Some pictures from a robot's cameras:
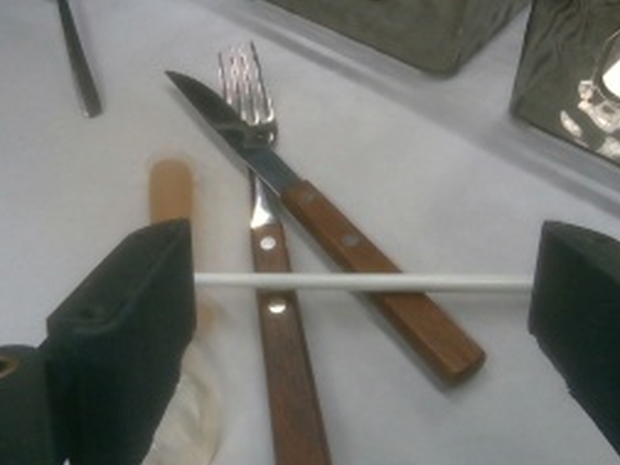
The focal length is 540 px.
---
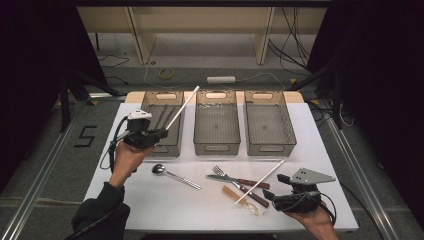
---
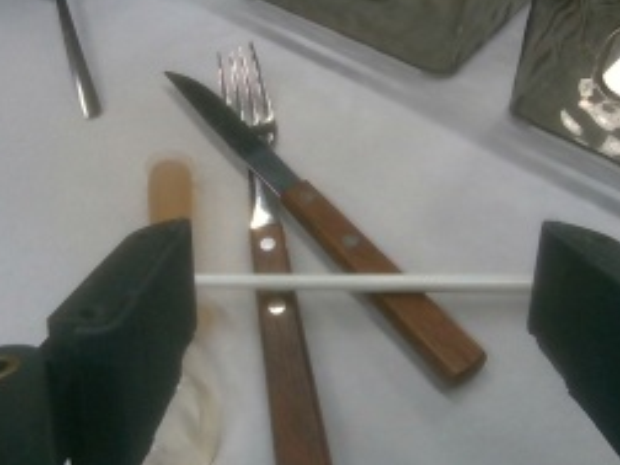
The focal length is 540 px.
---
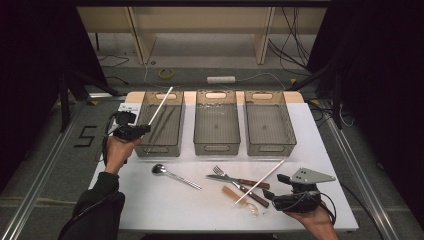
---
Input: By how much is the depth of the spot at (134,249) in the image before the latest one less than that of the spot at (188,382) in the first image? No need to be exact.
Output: 10 centimeters
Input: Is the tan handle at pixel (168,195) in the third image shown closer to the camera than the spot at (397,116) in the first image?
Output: yep
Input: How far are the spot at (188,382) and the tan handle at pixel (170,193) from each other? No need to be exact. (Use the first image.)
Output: 8 centimeters
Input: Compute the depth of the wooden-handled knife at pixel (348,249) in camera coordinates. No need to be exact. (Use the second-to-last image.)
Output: 20 centimeters
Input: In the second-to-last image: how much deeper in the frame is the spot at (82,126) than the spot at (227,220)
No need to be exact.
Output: 4 centimeters
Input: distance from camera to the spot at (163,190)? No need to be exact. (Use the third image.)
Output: 22 centimeters
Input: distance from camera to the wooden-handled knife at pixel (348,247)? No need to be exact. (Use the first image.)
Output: 20 centimeters
